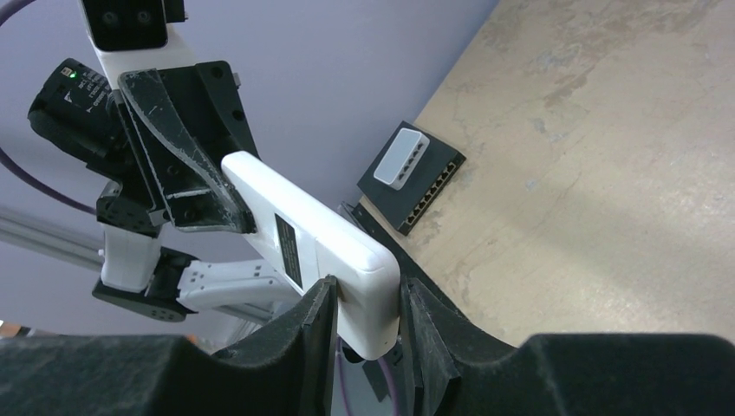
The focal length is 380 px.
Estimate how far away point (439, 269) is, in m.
0.53
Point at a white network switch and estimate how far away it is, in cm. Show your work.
Pixel: (401, 158)
Endpoints: (385, 184), (417, 130)
Apparent span = √((417 - 385)² + (184 - 130)²) = 63 px
Physical span ≈ 10.6 cm
Distance from the camera = focal length · physical span / apparent span = 380 · 10.6 / 63 = 63.9 cm
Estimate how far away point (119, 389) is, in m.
0.03
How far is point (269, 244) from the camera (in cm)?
19.6
